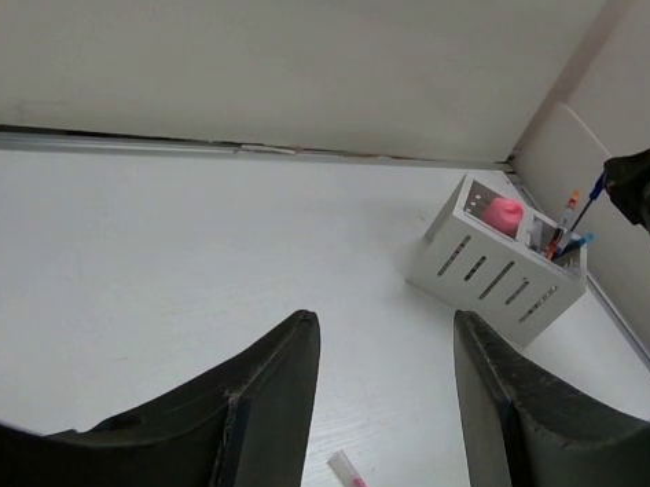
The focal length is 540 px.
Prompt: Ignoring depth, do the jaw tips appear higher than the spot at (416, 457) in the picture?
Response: yes

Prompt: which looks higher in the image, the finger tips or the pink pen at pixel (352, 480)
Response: the finger tips

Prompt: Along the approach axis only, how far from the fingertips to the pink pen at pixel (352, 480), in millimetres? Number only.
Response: 72

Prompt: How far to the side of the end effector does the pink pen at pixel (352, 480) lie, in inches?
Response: left by 1.7

